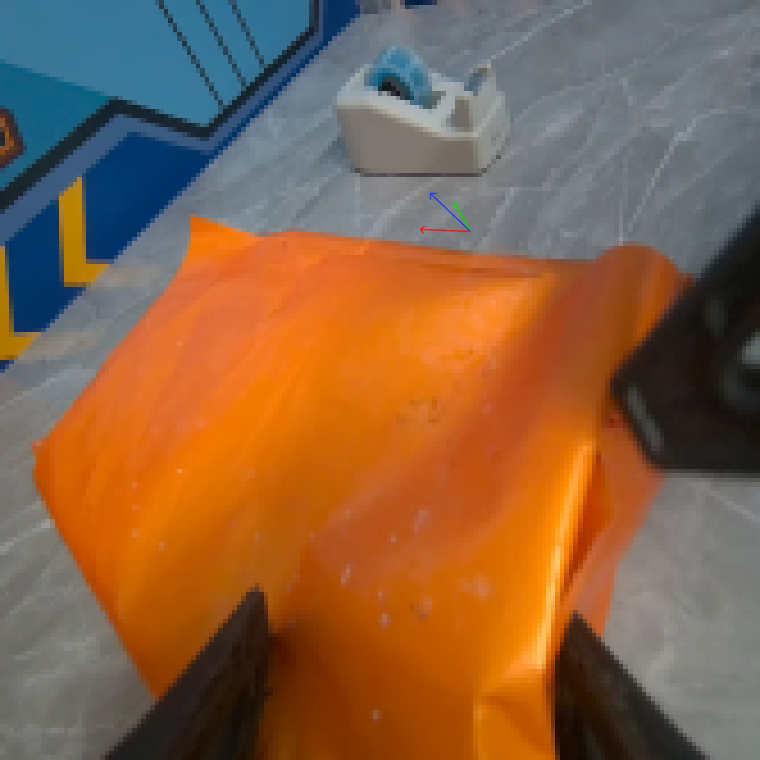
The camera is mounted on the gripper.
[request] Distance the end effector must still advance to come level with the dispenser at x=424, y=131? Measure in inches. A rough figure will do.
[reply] 10 in
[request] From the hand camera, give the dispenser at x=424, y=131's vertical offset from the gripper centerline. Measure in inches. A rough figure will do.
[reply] Up by 4 in
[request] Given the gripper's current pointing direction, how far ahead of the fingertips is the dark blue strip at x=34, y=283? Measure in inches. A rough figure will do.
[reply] 12 in
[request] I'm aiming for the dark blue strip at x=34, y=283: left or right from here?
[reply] Left
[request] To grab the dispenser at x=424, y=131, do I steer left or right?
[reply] Right
